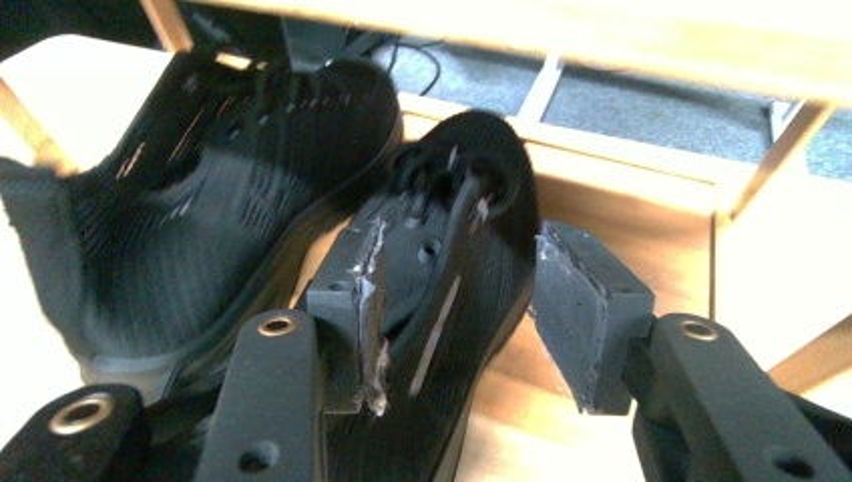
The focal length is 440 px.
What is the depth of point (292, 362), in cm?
6.3
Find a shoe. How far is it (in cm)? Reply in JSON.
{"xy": [167, 235], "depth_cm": 18.9}
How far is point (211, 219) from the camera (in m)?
0.20
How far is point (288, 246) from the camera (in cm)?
23.1
